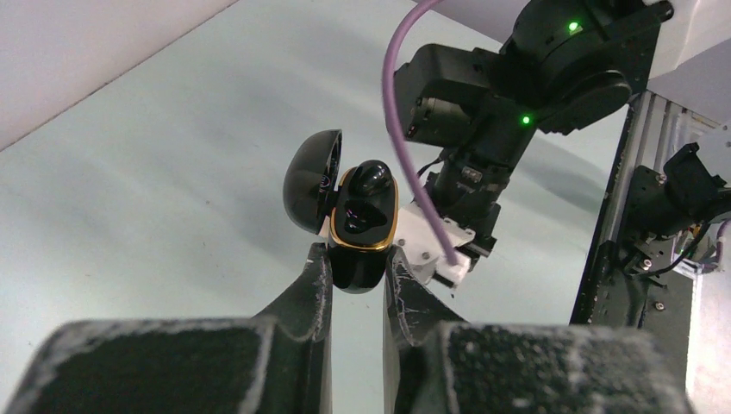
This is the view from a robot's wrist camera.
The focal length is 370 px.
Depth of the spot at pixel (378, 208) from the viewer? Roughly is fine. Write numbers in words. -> twelve centimetres
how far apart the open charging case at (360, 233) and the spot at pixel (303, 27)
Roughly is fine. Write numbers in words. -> sixty-four centimetres
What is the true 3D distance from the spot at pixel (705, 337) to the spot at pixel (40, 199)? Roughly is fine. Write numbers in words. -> eighty-three centimetres
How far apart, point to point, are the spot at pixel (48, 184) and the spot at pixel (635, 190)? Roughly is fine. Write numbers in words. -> eighty centimetres
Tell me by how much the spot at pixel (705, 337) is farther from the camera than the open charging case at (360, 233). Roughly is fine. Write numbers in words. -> thirty-four centimetres
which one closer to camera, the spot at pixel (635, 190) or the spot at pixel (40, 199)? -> the spot at pixel (40, 199)
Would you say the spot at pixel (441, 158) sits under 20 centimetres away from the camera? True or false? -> false
